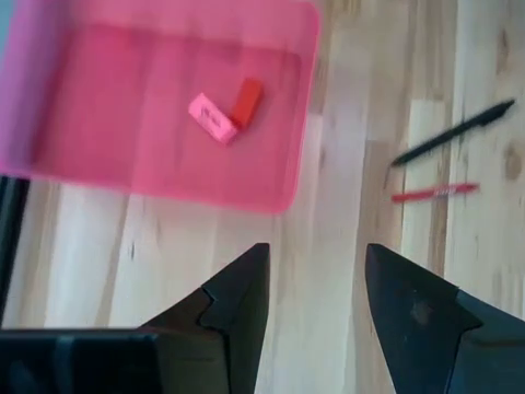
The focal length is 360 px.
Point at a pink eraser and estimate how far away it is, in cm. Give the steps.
Position in the image: (205, 111)
Endpoints: (193, 100), (231, 138)
Size in the image = sqrt((231 - 193)**2 + (138 - 100)**2) = 54 px
Real size ~ 5.3 cm
Depth = focal length * real size / size in the image = 360 * 5.3 / 54 = 35.3 cm
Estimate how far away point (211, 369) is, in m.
0.048
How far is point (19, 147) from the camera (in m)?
0.313
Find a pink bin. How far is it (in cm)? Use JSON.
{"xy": [112, 61], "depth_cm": 35.1}
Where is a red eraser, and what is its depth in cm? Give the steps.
Position in the image: (251, 89)
Endpoints: (237, 127), (255, 80)
Size in the image = sqrt((255 - 237)**2 + (127 - 80)**2) = 50 px
Real size ~ 5.0 cm
Depth = focal length * real size / size in the image = 360 * 5.0 / 50 = 36.0 cm
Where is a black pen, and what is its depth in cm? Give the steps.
Position in the image: (497, 111)
Endpoints: (390, 165), (514, 103)
Size in the image = sqrt((514 - 390)**2 + (165 - 103)**2) = 139 px
Real size ~ 14.5 cm
Depth = focal length * real size / size in the image = 360 * 14.5 / 139 = 37.6 cm
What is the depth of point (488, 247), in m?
0.342
